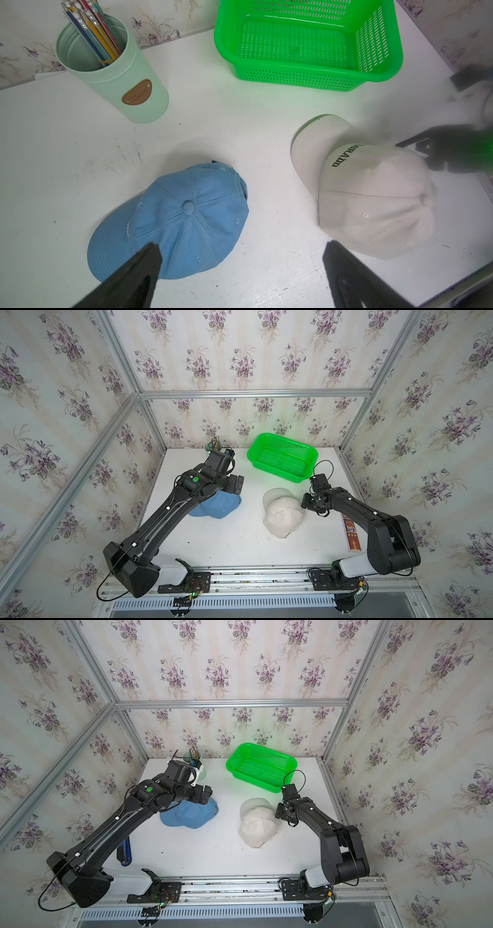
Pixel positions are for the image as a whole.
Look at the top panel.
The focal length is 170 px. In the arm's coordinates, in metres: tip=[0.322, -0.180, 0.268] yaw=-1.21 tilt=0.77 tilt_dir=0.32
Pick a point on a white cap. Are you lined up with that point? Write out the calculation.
White cap: pixel (373, 197)
Going straight down, the gripper lands at: (238, 222)
Gap right in the image: about 0.200 m
Gap up in the image: about 0.036 m
Image right, in the arm's axes = (cos(yaw), sin(yaw)) = (cos(-1.21), sin(-1.21)) = (0.353, -0.936)
Image up, in the arm's axes = (-sin(yaw), cos(yaw)) = (0.936, 0.353)
Move = gap right * image right + gap up * image up = 0.200 * (0.353, -0.936) + 0.036 * (0.936, 0.353) = (0.104, -0.174) m
Target = tip + move = (0.322, -0.180) + (0.104, -0.174) = (0.426, -0.354) m
Distance to move = sqrt(0.104^2 + (-0.174)^2) = 0.203 m
Lined up (within 0.02 m)? 0.203 >= 0.02, so no
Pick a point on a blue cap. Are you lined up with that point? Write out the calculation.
Blue cap: pixel (186, 221)
Going straight down, the gripper lands at: (238, 222)
Gap right in the image: about -0.070 m
Gap up in the image: about 0.005 m
Image right, in the arm's axes = (cos(yaw), sin(yaw)) = (cos(-1.21), sin(-1.21)) = (0.353, -0.936)
Image up, in the arm's axes = (-sin(yaw), cos(yaw)) = (0.936, 0.353)
Move = gap right * image right + gap up * image up = -0.070 * (0.353, -0.936) + 0.005 * (0.936, 0.353) = (-0.020, 0.067) m
Target = tip + move = (0.322, -0.180) + (-0.020, 0.067) = (0.302, -0.113) m
Distance to move = sqrt((-0.020)^2 + 0.067^2) = 0.070 m
Lined up (within 0.02 m)? 0.070 >= 0.02, so no
